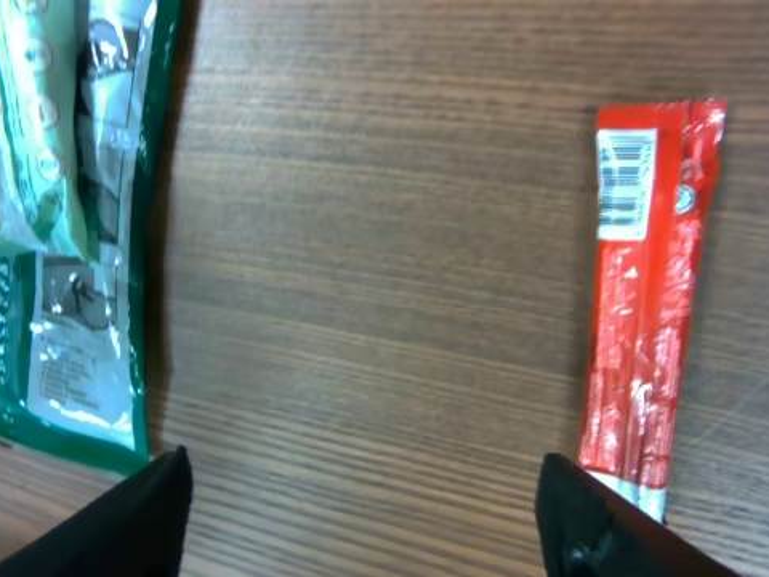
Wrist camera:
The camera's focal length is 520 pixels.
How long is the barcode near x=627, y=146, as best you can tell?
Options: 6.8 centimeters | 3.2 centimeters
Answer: 3.2 centimeters
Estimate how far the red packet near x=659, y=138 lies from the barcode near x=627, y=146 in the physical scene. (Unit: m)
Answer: 0.008 meters
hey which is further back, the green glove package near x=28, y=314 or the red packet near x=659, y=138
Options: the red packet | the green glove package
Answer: the green glove package
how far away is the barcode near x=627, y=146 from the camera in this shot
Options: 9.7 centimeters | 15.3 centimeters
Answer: 15.3 centimeters
